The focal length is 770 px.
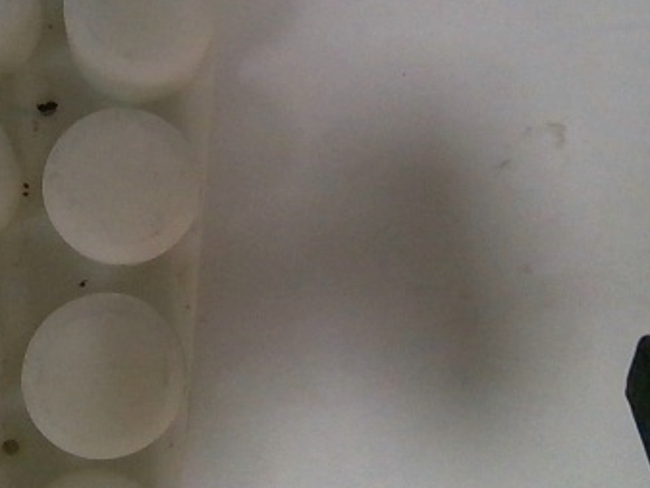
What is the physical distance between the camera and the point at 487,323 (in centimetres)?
15.9

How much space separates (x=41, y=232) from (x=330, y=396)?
2.49 inches

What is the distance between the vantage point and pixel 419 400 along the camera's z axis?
0.156 m

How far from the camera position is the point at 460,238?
0.524ft

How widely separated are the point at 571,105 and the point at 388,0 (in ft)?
0.146

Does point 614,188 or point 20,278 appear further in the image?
point 614,188

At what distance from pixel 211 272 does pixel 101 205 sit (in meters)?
0.035

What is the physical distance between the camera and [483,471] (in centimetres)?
15.8

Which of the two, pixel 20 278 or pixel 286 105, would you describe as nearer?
pixel 20 278

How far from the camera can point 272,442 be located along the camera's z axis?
150 mm

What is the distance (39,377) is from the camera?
0.116m

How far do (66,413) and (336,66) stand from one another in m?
0.087

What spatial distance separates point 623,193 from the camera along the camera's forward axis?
0.168 meters

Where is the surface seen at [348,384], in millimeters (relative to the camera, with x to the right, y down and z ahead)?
(4, 27, 153)

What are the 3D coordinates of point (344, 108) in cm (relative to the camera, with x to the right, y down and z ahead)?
(0.4, -2.8, 15.7)

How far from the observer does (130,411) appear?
11.8cm

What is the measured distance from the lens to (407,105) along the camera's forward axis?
0.160 m

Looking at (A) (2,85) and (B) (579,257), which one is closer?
(A) (2,85)

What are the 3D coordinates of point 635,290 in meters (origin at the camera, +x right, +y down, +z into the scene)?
(0.063, 0.009, 0.166)

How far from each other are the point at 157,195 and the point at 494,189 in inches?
2.90

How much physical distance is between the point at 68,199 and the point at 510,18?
10.2 centimetres
